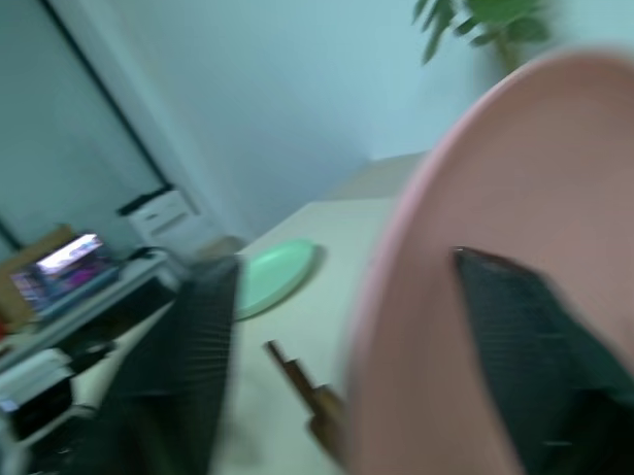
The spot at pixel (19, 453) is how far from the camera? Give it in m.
~0.255 metres
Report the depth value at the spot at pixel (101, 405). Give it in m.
~0.061 metres
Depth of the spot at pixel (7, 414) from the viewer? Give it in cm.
~23.8 centimetres
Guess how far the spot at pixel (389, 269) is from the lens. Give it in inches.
~3.2 inches
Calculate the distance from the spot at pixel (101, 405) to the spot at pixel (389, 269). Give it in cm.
~5.5 centimetres
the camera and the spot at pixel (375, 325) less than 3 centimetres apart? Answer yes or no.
no
